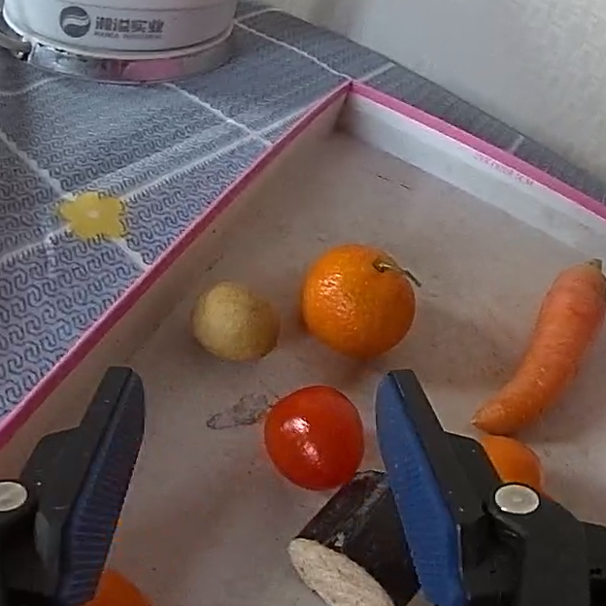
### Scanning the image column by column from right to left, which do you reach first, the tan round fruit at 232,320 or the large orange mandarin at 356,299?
The large orange mandarin.

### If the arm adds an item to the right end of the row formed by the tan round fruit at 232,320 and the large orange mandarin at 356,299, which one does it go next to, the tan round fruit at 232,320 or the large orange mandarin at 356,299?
The large orange mandarin.

